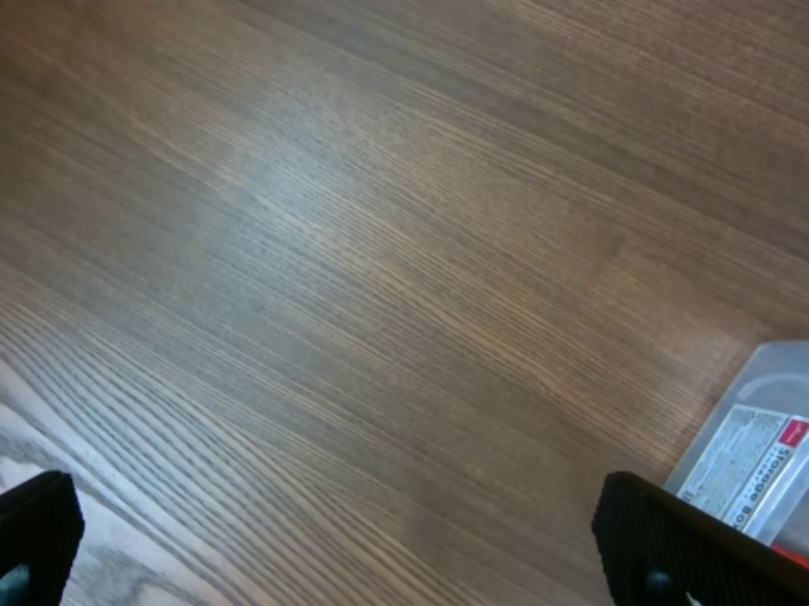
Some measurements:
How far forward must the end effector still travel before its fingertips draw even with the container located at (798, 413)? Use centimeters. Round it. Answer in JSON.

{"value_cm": 12}

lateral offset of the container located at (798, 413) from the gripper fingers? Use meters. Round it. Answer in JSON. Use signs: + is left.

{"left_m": -0.19}

